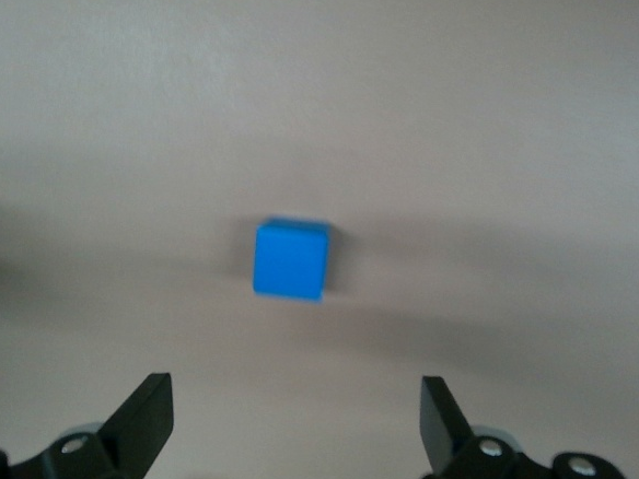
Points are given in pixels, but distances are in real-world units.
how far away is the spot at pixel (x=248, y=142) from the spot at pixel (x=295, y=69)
About 6.6 cm
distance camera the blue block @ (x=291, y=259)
About 30.5 cm
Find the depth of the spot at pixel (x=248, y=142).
About 33.3 cm
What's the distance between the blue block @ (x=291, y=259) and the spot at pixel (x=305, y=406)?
About 15.5 cm
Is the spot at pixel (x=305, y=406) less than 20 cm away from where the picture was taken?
No
